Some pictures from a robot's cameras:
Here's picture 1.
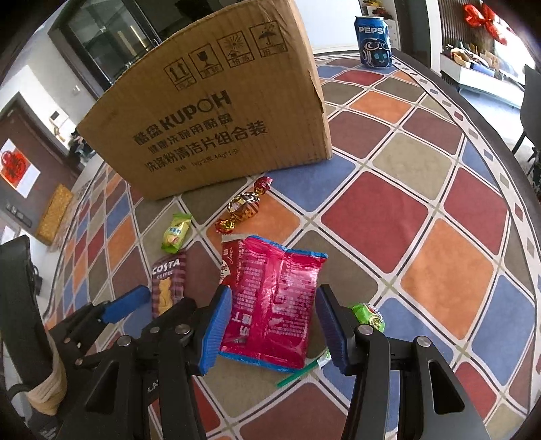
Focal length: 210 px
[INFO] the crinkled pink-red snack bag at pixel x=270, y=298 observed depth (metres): 0.120
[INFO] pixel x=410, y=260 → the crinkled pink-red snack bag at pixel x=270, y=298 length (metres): 0.098
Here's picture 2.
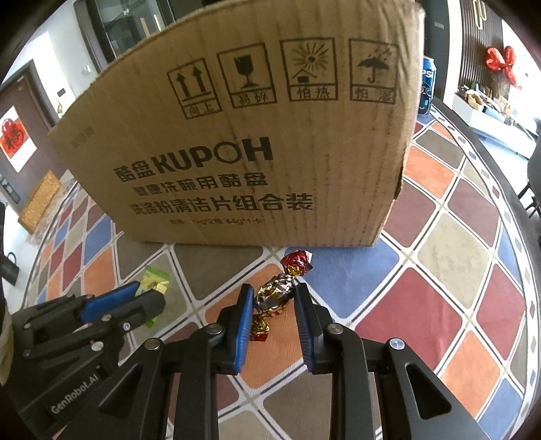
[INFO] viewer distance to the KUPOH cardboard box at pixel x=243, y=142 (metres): 0.080
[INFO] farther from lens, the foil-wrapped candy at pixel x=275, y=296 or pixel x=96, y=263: pixel x=96, y=263
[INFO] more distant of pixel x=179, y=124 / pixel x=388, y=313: pixel x=388, y=313
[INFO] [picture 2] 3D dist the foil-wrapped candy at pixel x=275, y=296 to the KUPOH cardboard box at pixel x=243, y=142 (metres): 0.078
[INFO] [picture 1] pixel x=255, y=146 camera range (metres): 0.165
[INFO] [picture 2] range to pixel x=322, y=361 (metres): 0.064
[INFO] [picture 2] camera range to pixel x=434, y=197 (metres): 0.157
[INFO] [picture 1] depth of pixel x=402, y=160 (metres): 0.158
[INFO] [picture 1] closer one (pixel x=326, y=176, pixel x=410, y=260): pixel x=410, y=260
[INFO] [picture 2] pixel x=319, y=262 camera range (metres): 0.147
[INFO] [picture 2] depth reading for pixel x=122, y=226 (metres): 0.164
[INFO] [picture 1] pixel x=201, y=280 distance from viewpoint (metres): 0.167
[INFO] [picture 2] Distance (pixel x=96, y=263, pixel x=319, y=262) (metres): 0.263
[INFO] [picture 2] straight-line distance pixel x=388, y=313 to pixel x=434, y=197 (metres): 0.126
